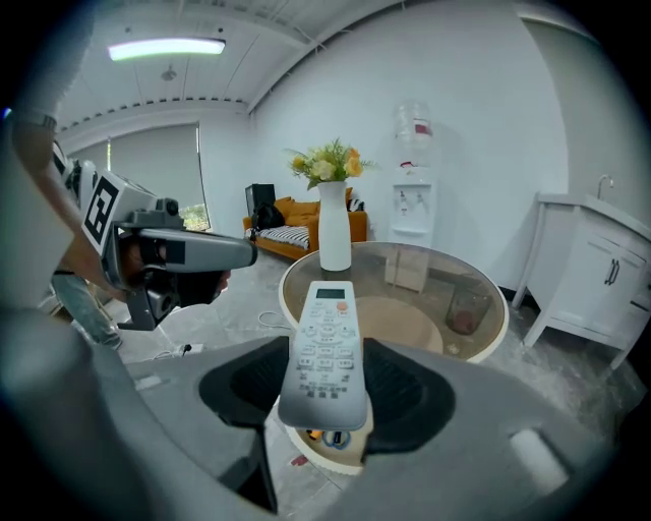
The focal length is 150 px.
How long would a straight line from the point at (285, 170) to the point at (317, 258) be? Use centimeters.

~224.6 cm

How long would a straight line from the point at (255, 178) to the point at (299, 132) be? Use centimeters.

~165.0 cm

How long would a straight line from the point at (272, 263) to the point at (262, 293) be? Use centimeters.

~71.8 cm

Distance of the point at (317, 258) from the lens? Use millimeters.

~538 mm

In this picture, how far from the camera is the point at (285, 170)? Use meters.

~2.174 m

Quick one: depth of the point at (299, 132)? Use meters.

~1.726 m

